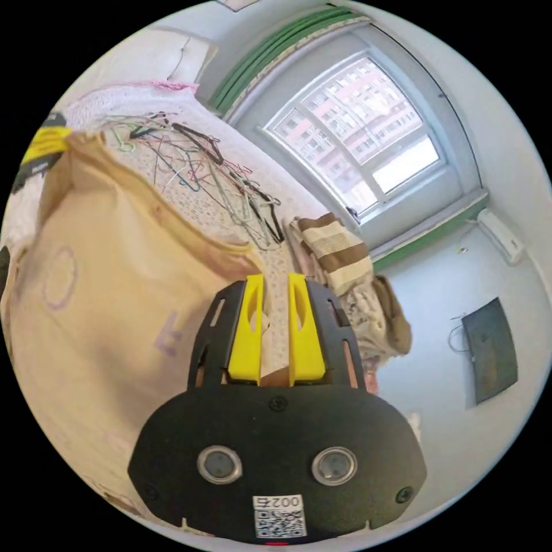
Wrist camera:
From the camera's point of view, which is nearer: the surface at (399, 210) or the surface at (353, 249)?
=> surface at (353, 249)
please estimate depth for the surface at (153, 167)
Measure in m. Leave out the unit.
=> 0.44
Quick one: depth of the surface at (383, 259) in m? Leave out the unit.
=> 2.53
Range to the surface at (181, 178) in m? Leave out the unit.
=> 0.52
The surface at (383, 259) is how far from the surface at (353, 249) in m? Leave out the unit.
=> 2.38
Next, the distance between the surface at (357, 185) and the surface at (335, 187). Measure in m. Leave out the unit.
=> 0.36
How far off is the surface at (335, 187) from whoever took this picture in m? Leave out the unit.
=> 2.26
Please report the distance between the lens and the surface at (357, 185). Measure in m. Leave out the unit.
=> 2.15
